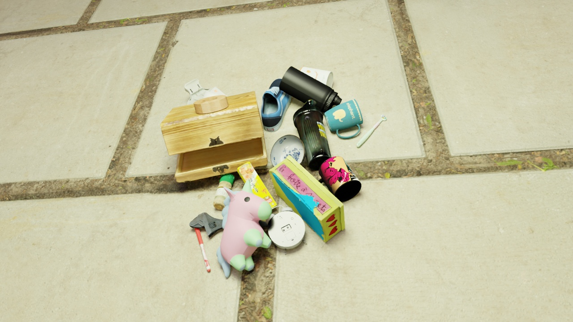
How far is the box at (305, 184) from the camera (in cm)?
108.1
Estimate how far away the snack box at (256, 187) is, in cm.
114.6
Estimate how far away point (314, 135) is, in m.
1.201
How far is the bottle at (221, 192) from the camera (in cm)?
118.8
